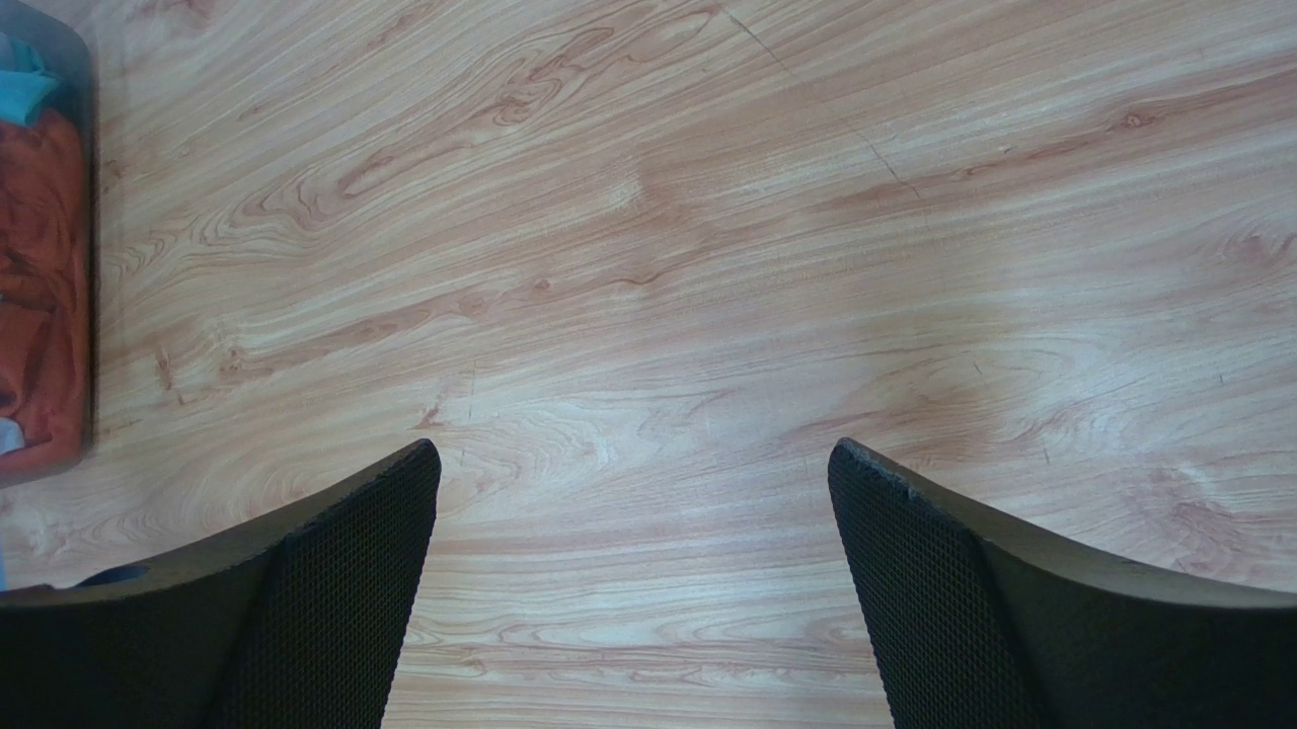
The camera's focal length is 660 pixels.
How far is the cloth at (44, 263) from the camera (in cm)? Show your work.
Physical size ≈ 29.4 cm
Edge pixels: (44, 110), (44, 468)
Size in the image = 468 - 110 = 358 px
Distance from the camera = focal length * physical size / size in the image = 660 * 29.4 / 358 = 54.2 cm
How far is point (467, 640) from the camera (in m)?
0.379
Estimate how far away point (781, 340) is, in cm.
29.2
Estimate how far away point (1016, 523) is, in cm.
9.3
